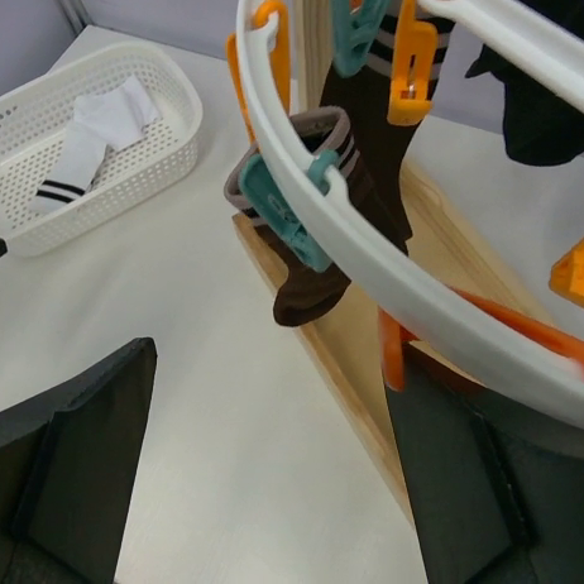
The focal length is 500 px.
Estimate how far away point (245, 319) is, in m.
0.610
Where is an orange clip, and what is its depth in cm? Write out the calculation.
Position in the image: (415, 37)
Endpoints: (394, 48), (433, 53)
Apparent size = √((433 - 394)² + (53 - 48)²) = 39 px
Physical size ≈ 1.5 cm
Depth = focal length × physical size / apparent size = 500 × 1.5 / 39 = 19.2 cm
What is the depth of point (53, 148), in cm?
75.6
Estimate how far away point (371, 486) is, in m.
0.517
